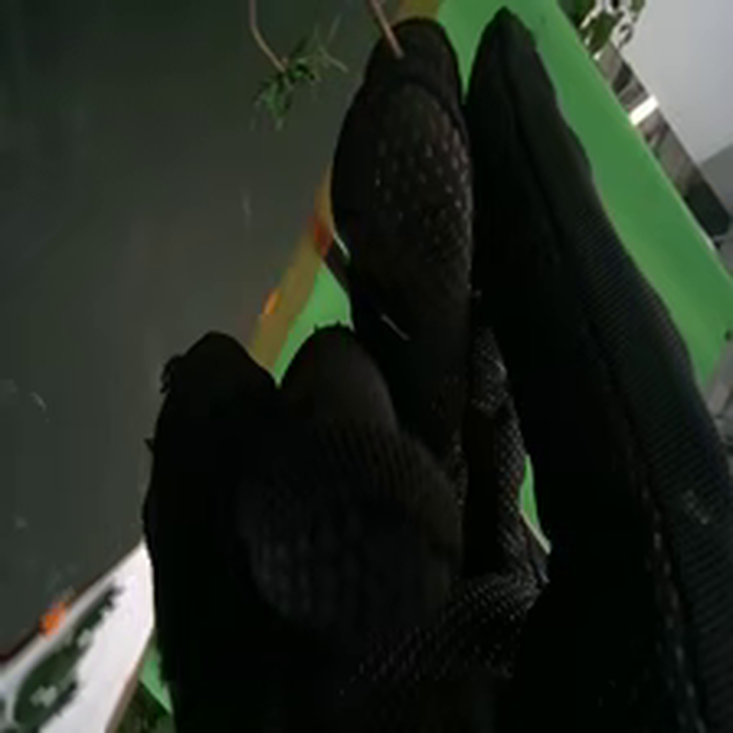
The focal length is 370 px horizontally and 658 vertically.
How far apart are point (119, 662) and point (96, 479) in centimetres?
23.1

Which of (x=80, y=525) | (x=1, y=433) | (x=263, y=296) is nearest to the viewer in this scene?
(x=1, y=433)

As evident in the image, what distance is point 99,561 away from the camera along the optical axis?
0.713ft

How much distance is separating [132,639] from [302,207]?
0.284 metres

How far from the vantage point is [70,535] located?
17.7 centimetres

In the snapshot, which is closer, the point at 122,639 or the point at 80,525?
the point at 80,525

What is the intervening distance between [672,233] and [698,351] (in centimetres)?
22.2

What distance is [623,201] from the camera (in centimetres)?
112.8

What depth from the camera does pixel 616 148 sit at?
3.722ft

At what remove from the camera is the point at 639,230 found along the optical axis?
1128 mm

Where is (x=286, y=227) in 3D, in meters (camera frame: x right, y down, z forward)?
(-0.062, -0.057, 0.275)

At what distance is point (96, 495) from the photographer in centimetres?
18.3

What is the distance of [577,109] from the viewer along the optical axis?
3.703 feet

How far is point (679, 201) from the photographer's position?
1145 millimetres

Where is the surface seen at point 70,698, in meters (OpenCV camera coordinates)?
(-0.217, 0.137, 0.266)

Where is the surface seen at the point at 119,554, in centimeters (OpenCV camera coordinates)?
(-16.4, 7.0, 23.9)

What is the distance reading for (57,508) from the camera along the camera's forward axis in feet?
0.521

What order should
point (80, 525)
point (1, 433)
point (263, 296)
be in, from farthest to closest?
point (263, 296) → point (80, 525) → point (1, 433)

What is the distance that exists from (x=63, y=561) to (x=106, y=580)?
0.217ft

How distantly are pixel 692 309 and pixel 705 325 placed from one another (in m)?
0.054

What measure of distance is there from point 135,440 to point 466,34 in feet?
3.676
